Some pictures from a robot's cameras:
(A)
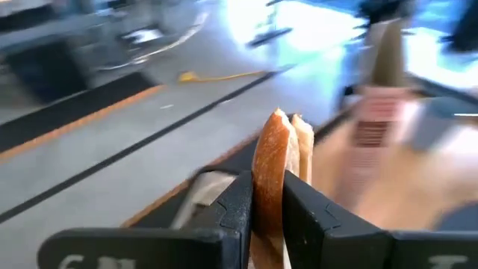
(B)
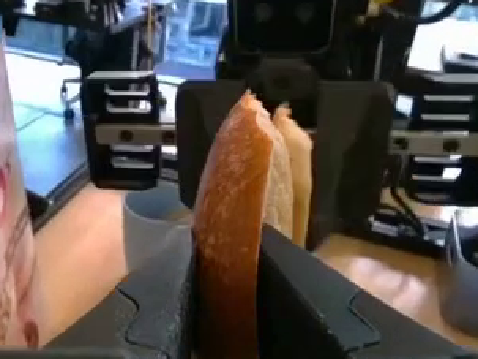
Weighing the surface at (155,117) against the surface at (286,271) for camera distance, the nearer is the surface at (286,271).
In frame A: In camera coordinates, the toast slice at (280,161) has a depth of 9 cm.
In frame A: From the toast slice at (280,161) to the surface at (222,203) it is 3 cm.
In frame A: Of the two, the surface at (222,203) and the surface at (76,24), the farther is the surface at (76,24).
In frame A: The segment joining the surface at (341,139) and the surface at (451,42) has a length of 294 cm.
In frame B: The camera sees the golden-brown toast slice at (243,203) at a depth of 9 cm.
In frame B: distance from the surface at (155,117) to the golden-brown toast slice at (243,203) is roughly 16 cm
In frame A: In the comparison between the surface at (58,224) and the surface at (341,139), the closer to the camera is the surface at (341,139).
